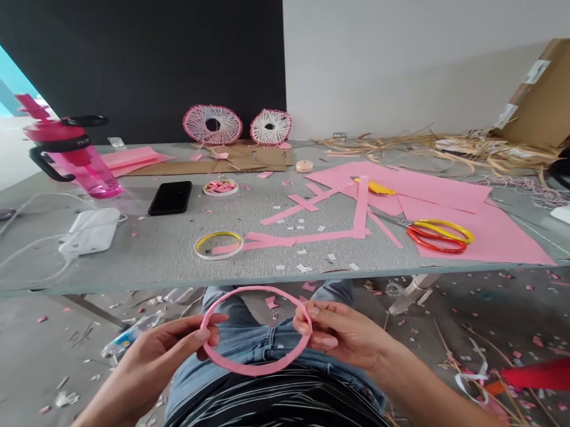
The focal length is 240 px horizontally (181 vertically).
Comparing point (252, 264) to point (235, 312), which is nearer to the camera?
point (252, 264)

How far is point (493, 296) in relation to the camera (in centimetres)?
122.1

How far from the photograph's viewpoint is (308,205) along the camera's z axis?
56.5cm

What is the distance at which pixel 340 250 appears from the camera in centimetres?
42.6

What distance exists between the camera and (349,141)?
0.978 meters

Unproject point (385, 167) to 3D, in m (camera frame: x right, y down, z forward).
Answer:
(0.307, -0.185, 0.750)

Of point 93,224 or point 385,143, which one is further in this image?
point 385,143

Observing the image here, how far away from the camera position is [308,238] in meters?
0.459

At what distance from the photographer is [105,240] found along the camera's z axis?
461 mm

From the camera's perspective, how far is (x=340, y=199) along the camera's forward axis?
580 mm

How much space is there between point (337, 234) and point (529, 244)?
0.357 metres

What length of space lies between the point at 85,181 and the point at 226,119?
1.732ft

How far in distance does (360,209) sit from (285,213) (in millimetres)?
168

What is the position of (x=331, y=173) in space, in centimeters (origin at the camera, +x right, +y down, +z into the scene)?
(13.6, -15.5, 72.6)

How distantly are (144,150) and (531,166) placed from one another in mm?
1279

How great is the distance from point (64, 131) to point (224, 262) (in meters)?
0.468

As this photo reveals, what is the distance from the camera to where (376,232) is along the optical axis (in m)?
0.466

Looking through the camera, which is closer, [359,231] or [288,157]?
[359,231]

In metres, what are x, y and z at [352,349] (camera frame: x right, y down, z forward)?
(0.081, 0.215, 0.271)

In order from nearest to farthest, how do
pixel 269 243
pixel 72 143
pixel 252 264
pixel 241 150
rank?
pixel 252 264 < pixel 269 243 < pixel 72 143 < pixel 241 150

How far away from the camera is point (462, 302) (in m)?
1.189

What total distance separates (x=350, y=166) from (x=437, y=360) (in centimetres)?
108.4

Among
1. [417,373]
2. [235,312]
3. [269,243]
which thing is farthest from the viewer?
[235,312]
